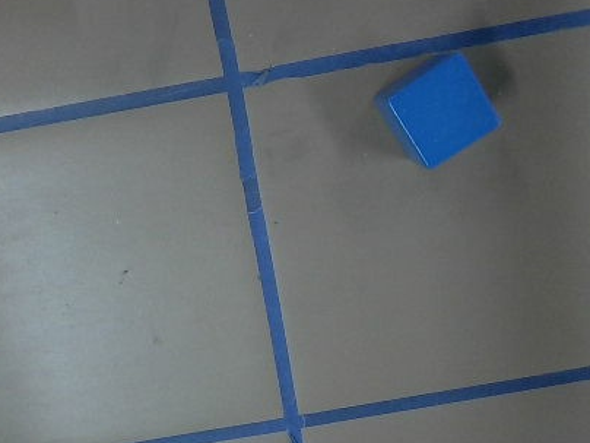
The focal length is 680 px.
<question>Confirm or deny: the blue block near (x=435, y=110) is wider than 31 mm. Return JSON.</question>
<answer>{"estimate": true}</answer>
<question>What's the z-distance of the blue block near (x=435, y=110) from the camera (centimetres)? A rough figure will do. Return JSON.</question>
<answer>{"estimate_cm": 39}</answer>
